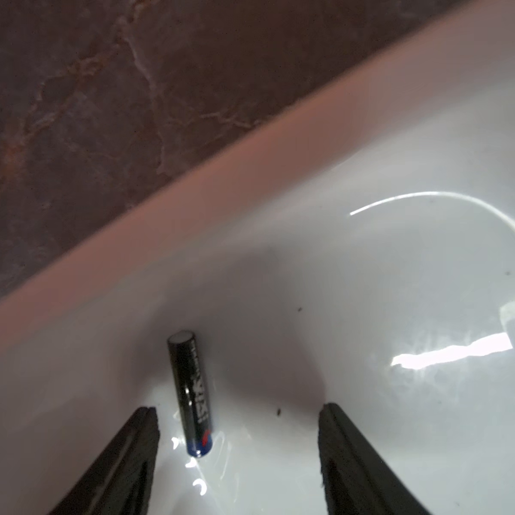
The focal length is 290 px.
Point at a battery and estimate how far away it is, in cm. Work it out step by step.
Pixel: (193, 399)
Edges: (180, 331), (202, 455)
Size in pixels = sqrt((202 - 180)**2 + (455 - 331)**2) = 126 px
Actual size ~ 4.4 cm
Distance from the camera = focal length * actual size / size in pixels = 290 * 4.4 / 126 = 10.1 cm
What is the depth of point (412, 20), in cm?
7.4
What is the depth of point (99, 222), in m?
0.107
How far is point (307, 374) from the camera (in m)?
0.098
